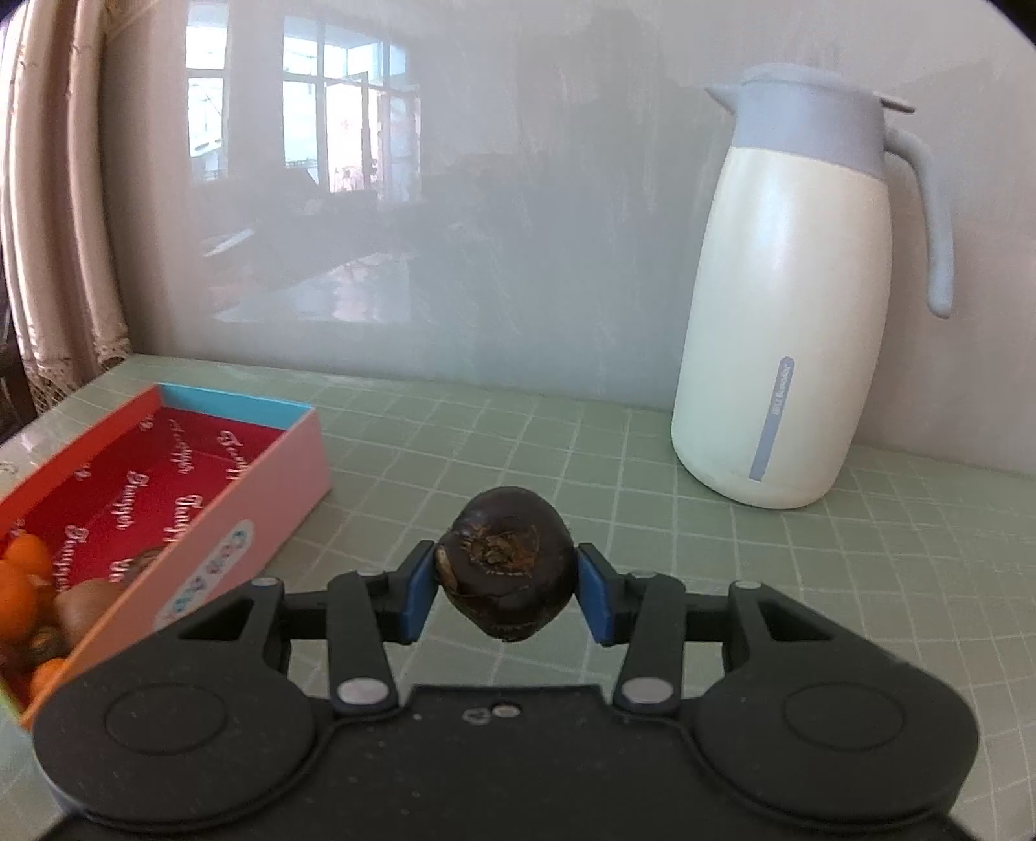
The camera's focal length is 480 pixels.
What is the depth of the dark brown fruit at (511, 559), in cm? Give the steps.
Real span ≈ 3.4 cm
Edges: (459, 612), (558, 513)
Apparent span = √((558 - 459)² + (612 - 513)²) = 140 px
Distance = focal length × real span / apparent span = 480 × 3.4 / 140 = 11.7 cm
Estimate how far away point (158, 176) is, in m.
0.46
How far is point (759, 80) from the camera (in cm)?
18.6
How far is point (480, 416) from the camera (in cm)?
38.9
